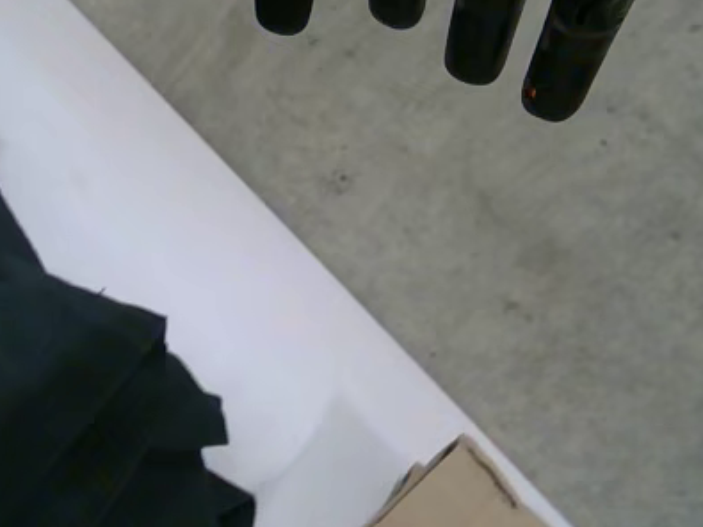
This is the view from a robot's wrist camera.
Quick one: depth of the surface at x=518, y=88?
I'd estimate 25.3 inches.

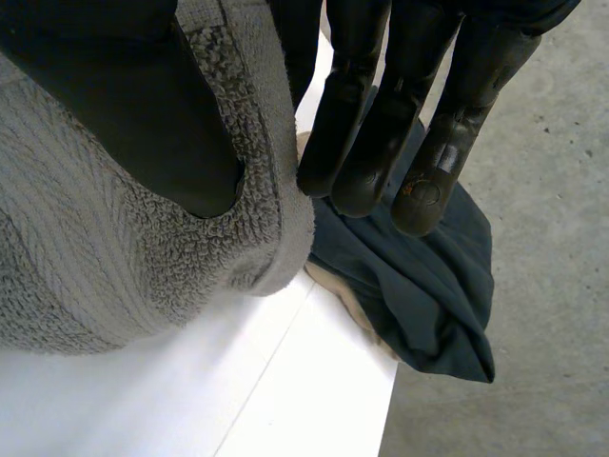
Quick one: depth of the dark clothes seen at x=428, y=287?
I'd estimate 11.5 inches.

